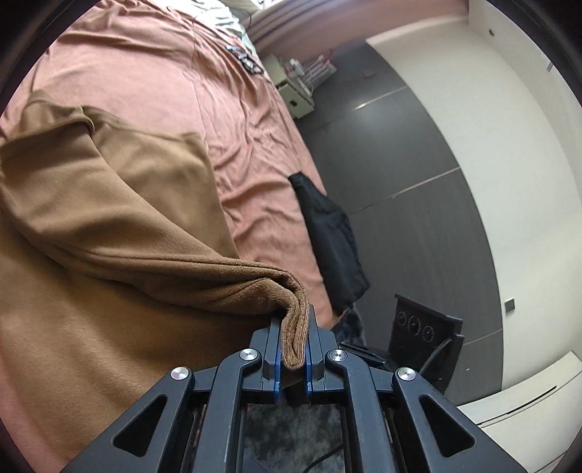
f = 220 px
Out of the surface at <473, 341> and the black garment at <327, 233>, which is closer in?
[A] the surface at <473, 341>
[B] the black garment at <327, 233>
B
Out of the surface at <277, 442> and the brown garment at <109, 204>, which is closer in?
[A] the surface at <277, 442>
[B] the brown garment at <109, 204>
B
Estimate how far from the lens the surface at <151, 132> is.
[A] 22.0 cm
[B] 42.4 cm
A
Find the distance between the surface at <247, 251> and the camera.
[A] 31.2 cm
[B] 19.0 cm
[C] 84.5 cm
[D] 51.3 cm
A
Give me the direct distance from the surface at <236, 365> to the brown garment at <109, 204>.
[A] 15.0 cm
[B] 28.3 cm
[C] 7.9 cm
A
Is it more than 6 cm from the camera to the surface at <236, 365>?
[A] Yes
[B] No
A
